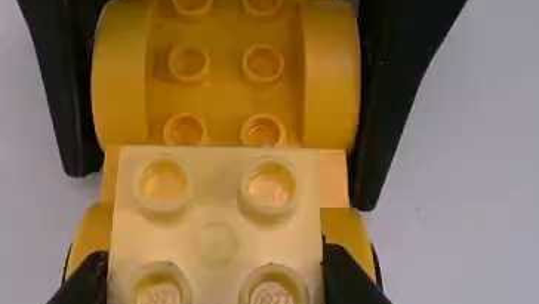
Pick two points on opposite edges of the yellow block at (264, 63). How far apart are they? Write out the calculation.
Actual size ~ 5.4 cm
Edge pixels: (94, 63), (359, 64)
Size in the image = sqrt((359 - 94)**2 + (64 - 63)**2) = 265 px
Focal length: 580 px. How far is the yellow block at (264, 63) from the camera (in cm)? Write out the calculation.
Distance = focal length * actual size / size in the image = 580 * 5.4 / 265 = 11.8 cm
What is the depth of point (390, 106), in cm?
11.3
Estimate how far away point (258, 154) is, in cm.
9.3
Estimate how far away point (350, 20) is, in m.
0.12
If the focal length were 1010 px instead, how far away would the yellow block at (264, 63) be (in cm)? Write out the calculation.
Distance = focal length * actual size / size in the image = 1010 * 5.4 / 265 = 20.6 cm
